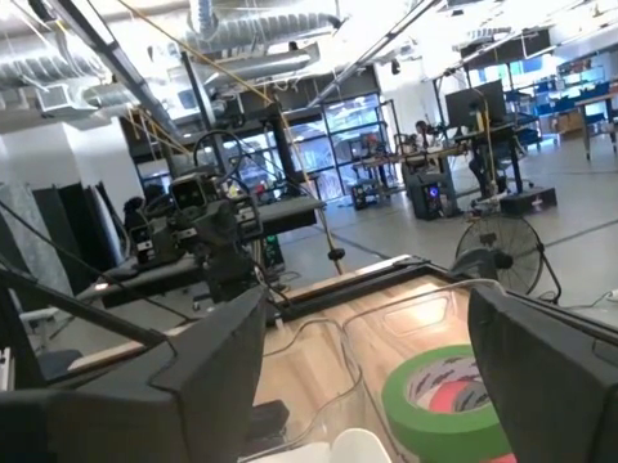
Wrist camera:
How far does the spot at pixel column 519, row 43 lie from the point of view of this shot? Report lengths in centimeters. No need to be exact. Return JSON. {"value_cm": 484}
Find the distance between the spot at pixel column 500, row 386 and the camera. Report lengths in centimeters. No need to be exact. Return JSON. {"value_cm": 9}
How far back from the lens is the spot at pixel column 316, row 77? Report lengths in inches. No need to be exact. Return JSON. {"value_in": 201}
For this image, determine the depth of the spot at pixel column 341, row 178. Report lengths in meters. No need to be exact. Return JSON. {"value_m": 5.15}
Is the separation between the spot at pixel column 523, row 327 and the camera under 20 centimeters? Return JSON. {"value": true}
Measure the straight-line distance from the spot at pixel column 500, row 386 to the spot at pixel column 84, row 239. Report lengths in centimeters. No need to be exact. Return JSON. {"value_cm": 445}
